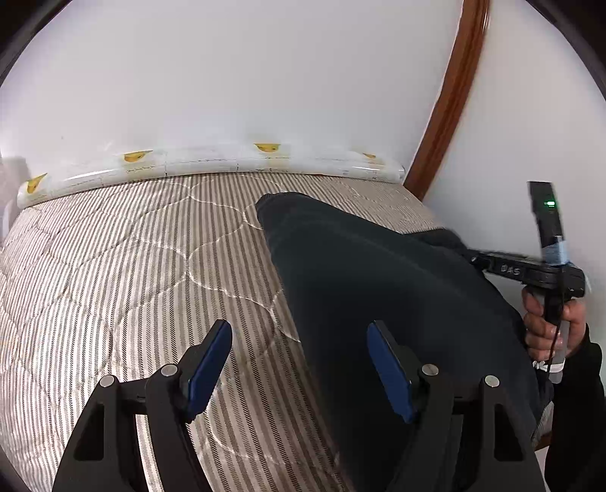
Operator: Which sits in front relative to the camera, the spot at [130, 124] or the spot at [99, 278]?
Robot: spot at [99, 278]
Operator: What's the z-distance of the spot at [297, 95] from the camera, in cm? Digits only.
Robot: 36.1
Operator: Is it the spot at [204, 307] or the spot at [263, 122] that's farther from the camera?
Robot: spot at [263, 122]
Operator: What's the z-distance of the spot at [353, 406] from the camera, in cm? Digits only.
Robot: 10.0
